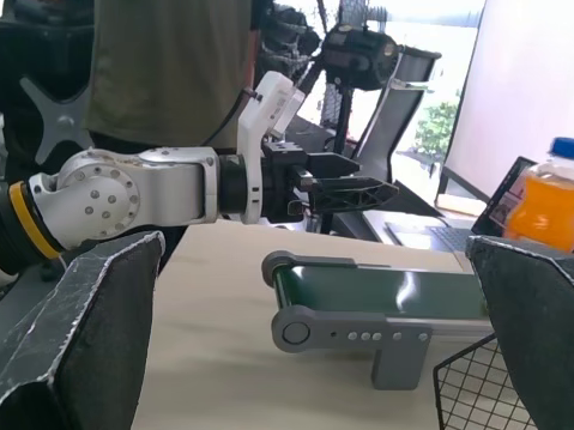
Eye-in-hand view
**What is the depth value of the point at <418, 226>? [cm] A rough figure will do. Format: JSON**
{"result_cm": 118}

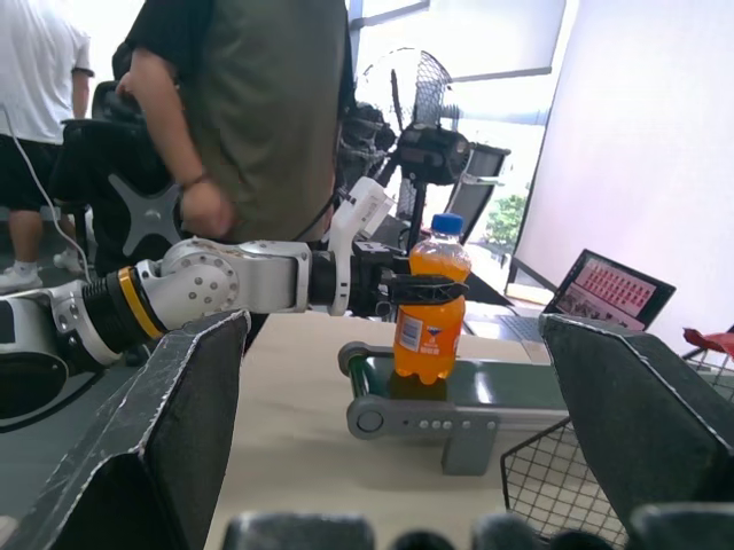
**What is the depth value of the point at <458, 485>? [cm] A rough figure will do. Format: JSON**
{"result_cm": 41}

